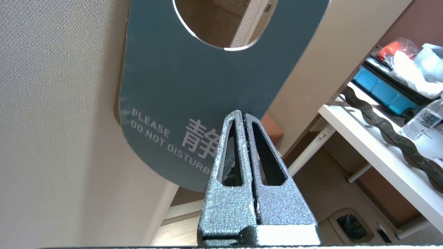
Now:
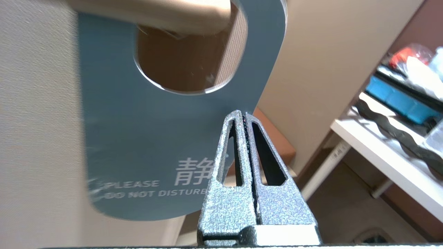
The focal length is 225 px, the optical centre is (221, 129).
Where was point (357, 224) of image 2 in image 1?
[332, 205]
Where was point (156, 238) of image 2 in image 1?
[155, 199]
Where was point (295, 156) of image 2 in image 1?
[282, 137]
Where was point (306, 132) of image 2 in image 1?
[295, 115]
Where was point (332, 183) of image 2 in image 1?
[313, 167]
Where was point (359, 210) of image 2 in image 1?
[335, 193]
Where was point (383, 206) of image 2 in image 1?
[357, 190]
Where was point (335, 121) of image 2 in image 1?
[324, 106]
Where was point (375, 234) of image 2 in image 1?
[348, 214]
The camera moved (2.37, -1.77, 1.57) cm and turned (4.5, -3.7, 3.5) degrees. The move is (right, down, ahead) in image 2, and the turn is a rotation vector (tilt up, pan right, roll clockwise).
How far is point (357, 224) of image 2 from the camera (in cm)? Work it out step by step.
In image 1: (332, 205)
Lens distortion: small
Without the rotation = (332, 205) rotated by (-4.5, 3.7, -3.5) degrees = (360, 221)
Parallax in x = 360 - 357 = 3 px, too small to triangulate
Depth by eye ≈ 143.5 cm
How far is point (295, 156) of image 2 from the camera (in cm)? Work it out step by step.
In image 1: (282, 137)
Lens distortion: small
Without the rotation = (282, 137) rotated by (-4.5, 3.7, -3.5) degrees = (299, 151)
Parallax in y = 151 - 156 = -5 px, too small to triangulate
Depth by eye ≈ 96.6 cm
